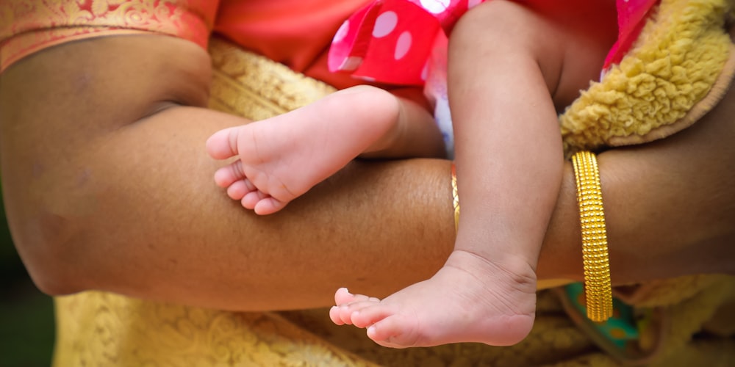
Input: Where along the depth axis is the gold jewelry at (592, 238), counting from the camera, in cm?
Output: About 40.1cm.
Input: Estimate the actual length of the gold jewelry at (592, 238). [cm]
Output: About 7.0cm.
